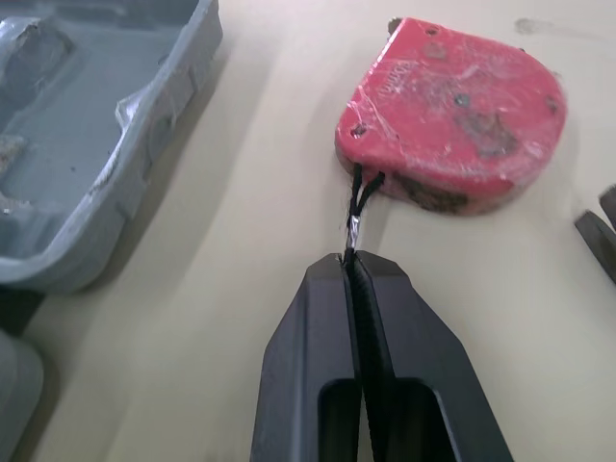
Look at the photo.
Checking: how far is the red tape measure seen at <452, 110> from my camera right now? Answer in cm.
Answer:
11.0 cm
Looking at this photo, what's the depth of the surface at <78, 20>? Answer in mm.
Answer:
149 mm
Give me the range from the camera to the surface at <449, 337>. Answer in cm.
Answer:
6.6 cm
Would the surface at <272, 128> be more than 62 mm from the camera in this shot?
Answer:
yes
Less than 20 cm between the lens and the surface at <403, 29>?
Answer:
yes
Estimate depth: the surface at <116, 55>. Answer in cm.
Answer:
14.1 cm
